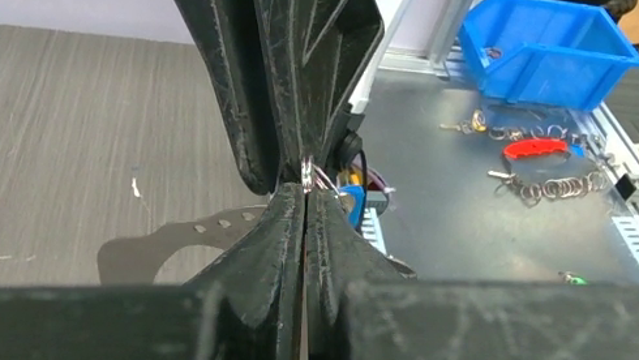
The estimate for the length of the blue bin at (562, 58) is 26.7 centimetres.
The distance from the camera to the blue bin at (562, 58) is 84.0 centimetres.
